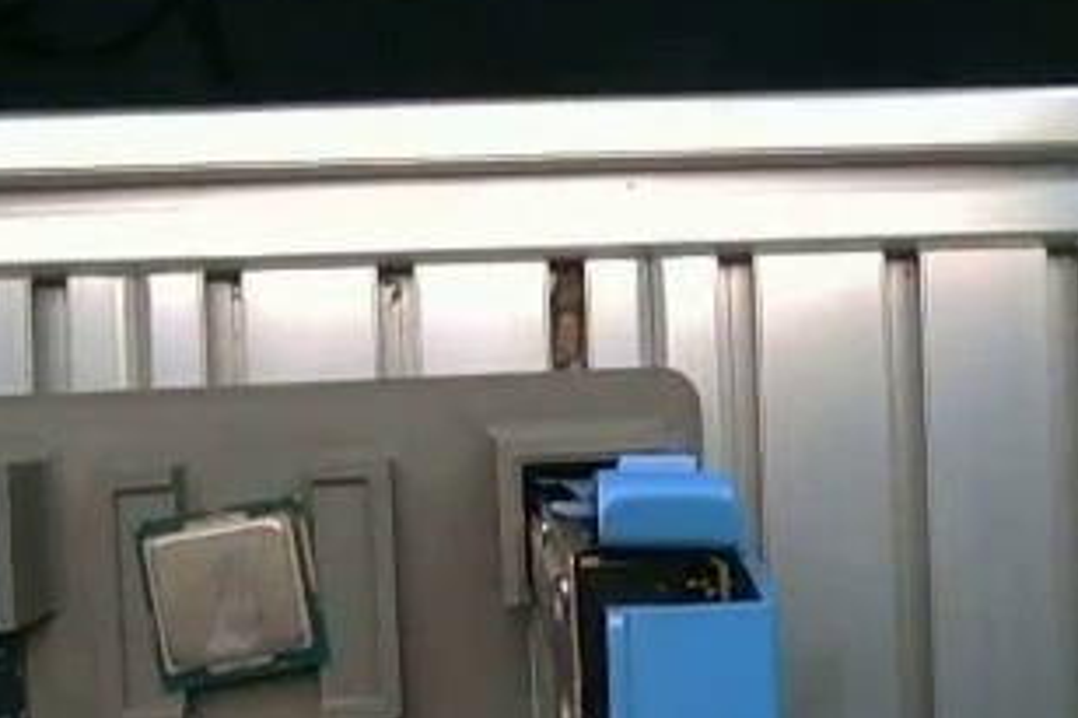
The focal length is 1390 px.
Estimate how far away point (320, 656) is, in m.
0.305
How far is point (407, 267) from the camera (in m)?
0.326
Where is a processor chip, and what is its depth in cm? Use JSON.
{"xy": [229, 572], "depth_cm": 30.2}
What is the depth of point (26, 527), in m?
0.297
